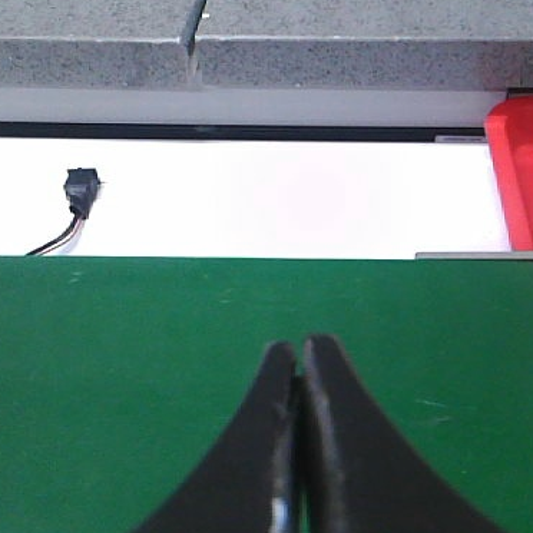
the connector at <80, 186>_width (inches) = 0.9
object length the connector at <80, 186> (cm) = 3.3
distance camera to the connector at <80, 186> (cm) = 48.8
